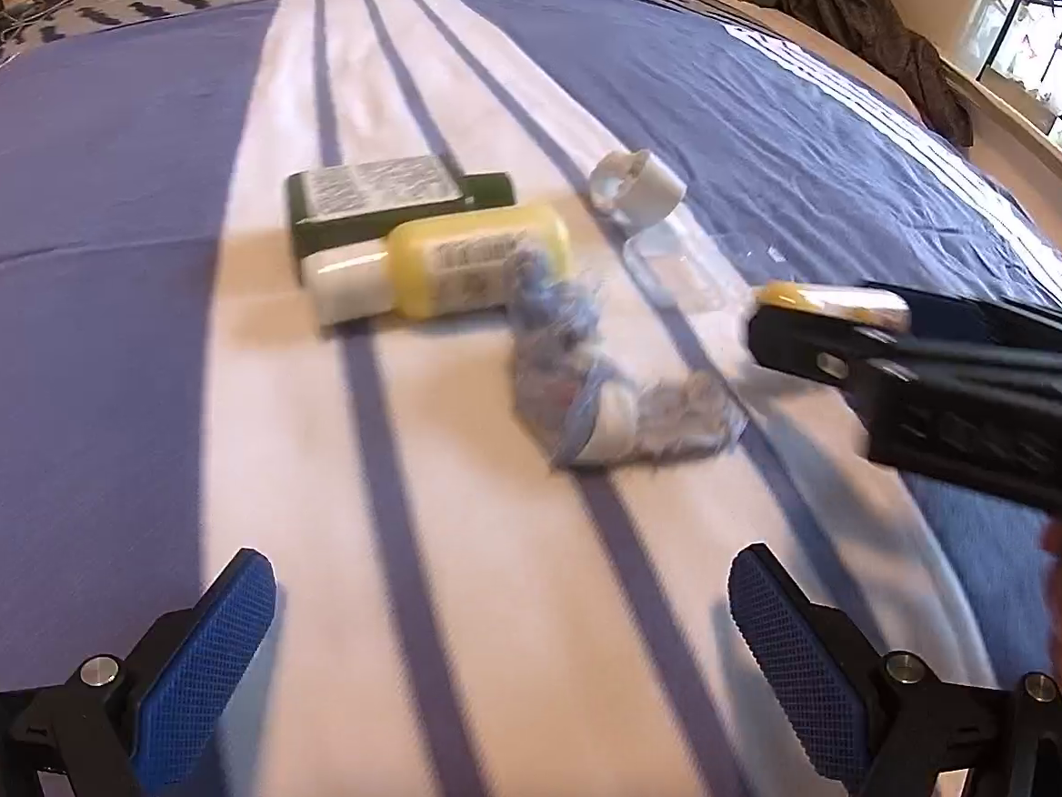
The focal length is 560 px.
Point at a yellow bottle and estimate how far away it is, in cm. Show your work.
Location: (431, 267)
Opposite edges: (306, 288), (568, 244)
Apparent size = sqrt((568 - 306)**2 + (288 - 244)**2) = 266 px
Actual size ~ 7.9 cm
Distance from the camera = focal length * actual size / apparent size = 560 * 7.9 / 266 = 16.6 cm
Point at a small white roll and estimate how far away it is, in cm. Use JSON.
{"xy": [638, 185], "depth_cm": 19.5}
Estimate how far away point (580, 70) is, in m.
0.36
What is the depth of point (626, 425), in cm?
13.9
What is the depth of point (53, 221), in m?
0.19
